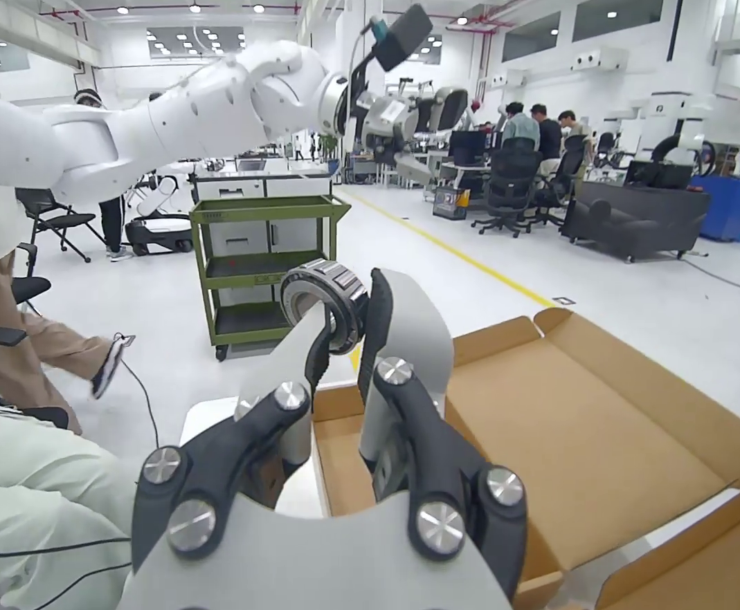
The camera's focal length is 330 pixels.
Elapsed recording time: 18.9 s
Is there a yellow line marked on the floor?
Yes, a yellow line runs along the white floor.
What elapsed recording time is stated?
18.9 s
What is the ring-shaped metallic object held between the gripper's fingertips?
A roller bearing
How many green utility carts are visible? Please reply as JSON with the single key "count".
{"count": 1}
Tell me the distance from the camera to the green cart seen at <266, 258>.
1.71 meters
